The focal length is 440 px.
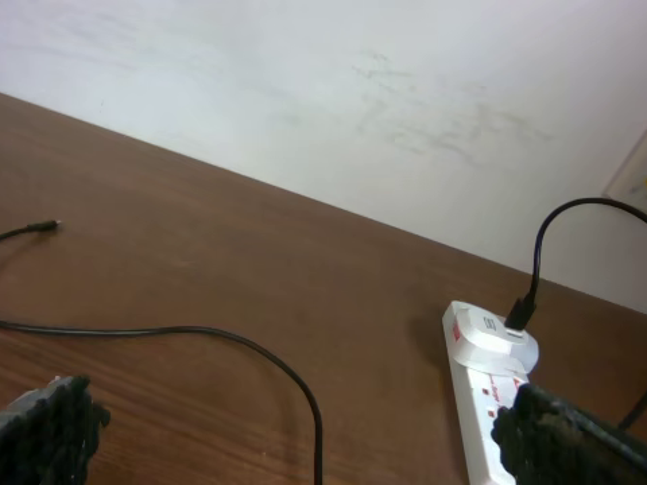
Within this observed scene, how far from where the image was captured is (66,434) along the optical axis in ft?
0.27

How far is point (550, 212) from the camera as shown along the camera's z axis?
60.6 centimetres

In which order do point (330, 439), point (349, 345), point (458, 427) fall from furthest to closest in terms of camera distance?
point (349, 345) > point (458, 427) > point (330, 439)

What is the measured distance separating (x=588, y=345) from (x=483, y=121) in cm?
29.7

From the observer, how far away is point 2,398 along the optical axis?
0.800 feet

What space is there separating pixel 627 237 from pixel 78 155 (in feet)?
2.39

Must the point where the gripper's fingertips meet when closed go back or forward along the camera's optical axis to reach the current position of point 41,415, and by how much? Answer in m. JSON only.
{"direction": "back", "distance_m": 0.020}

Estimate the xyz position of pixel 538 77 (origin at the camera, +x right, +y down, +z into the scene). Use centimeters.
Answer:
(25.6, -19.8, 53.1)

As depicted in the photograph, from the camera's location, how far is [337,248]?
53.0cm

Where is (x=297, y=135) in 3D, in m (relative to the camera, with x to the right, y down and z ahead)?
(-0.036, -0.145, 0.593)

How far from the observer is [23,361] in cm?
26.8

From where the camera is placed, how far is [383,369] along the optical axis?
37.2 centimetres

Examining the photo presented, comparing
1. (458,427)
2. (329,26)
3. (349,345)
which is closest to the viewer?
(458,427)

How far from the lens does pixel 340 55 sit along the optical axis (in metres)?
0.54

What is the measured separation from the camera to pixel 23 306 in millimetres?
303

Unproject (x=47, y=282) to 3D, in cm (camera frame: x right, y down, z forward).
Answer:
(-21.6, 3.1, 33.1)

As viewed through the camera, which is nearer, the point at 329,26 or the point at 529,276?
the point at 329,26

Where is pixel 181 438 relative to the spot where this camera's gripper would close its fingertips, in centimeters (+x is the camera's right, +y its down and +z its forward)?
(-8.2, 8.4, 16.6)

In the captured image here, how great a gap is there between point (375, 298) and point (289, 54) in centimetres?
32.2

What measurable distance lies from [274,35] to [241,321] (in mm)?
367

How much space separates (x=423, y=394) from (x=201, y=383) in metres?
0.18

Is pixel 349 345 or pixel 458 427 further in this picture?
pixel 349 345

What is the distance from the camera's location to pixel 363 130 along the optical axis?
0.58 metres

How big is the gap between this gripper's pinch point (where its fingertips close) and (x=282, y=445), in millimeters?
209

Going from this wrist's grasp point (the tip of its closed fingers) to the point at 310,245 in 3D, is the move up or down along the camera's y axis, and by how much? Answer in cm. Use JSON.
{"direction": "up", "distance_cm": 3.1}

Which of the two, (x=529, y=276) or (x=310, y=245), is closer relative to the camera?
(x=310, y=245)
